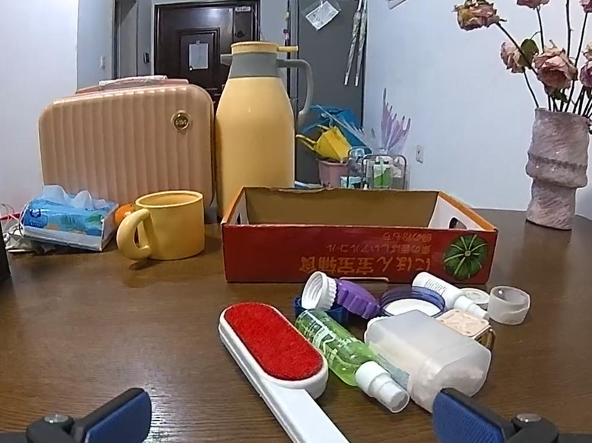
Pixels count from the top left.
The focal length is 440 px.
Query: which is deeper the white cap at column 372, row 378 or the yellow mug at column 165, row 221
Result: The yellow mug
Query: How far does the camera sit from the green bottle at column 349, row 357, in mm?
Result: 327 millimeters
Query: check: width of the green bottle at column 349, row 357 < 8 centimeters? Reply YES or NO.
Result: YES
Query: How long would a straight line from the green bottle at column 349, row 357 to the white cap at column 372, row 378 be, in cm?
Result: 2.8 centimeters
